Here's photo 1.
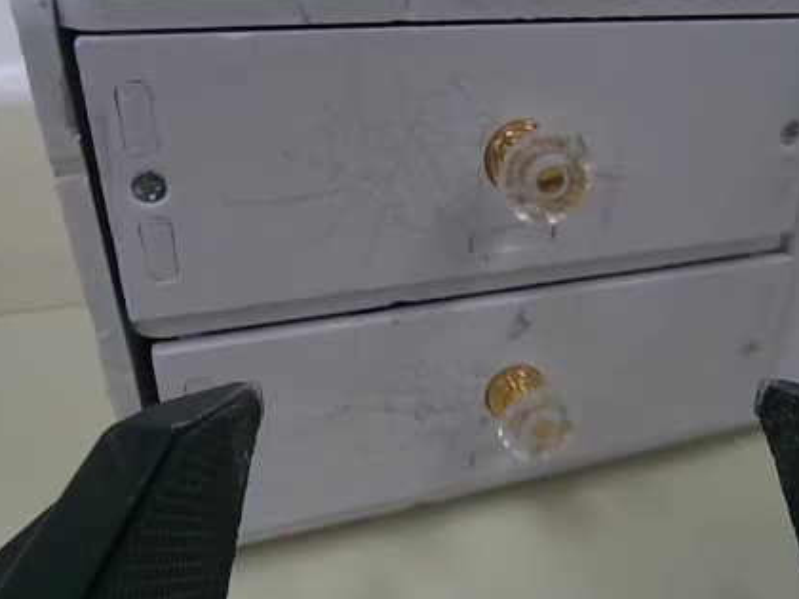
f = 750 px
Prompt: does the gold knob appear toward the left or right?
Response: right

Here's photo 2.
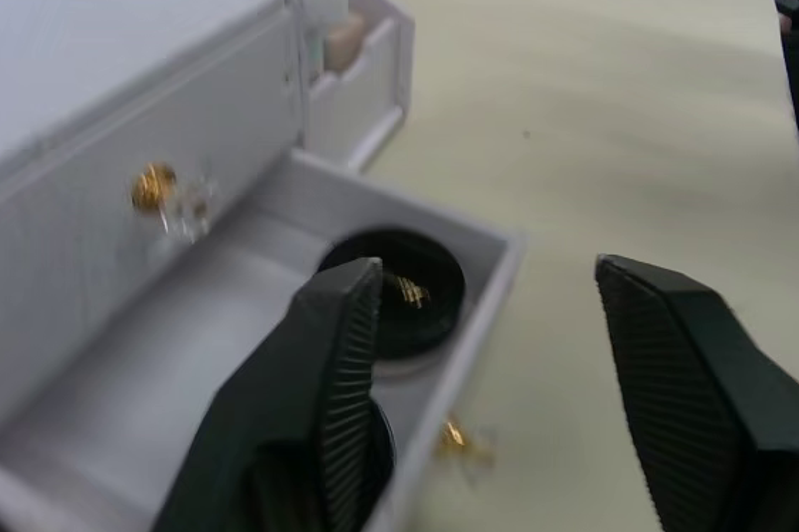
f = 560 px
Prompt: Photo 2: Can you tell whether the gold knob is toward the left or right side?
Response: left

